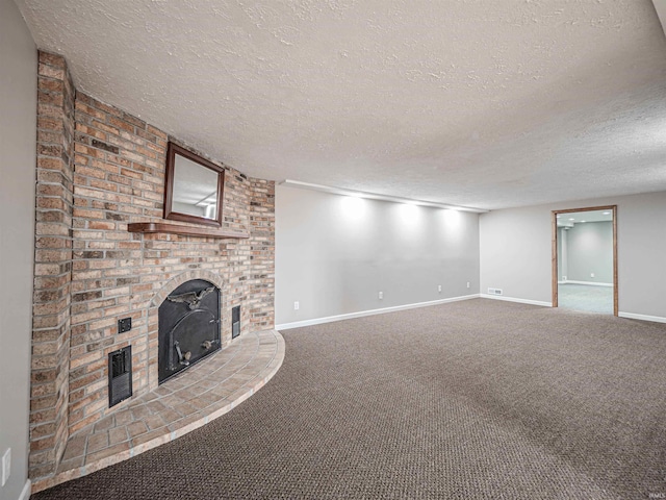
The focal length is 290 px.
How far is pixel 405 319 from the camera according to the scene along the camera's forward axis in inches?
209

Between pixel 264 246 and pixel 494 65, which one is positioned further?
pixel 264 246

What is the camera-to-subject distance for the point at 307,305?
487 centimetres

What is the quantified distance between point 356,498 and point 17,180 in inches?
88.0

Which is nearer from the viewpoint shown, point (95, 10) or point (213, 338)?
point (95, 10)

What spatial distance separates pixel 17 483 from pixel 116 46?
85.9 inches

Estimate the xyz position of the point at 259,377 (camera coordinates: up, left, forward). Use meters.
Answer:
(-1.21, 0.70, 2.77)

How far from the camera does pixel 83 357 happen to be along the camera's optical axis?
75.9 inches

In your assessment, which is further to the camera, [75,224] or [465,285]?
[465,285]

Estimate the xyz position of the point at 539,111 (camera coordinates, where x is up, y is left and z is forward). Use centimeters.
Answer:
(105, -157, 221)

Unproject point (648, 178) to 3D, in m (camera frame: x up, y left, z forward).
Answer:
(1.03, -4.57, 4.22)

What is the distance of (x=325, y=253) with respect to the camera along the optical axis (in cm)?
503

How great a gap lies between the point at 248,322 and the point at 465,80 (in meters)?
3.77

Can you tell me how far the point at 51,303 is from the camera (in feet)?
5.13

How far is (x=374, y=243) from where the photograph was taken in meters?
5.68

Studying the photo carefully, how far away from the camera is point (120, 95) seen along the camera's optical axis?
1.98 metres

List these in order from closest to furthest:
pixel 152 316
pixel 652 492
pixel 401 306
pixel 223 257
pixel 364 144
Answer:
pixel 652 492, pixel 152 316, pixel 364 144, pixel 223 257, pixel 401 306

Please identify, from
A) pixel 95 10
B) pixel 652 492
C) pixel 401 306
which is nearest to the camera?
pixel 95 10

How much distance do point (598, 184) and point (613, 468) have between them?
14.9 feet

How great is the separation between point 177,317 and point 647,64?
3.86 metres

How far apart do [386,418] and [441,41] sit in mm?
2428

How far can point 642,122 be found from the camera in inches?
93.9

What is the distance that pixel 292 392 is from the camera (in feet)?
8.54
